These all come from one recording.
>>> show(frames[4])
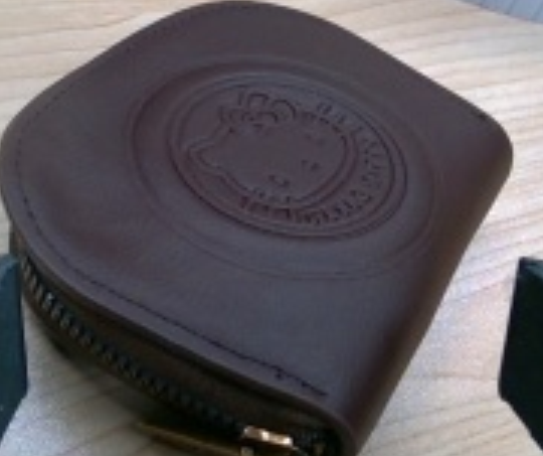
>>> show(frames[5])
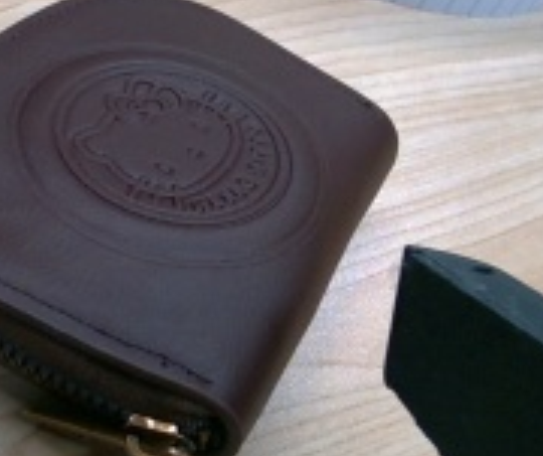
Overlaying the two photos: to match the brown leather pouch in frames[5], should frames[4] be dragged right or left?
left
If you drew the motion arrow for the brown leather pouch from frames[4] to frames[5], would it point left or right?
left
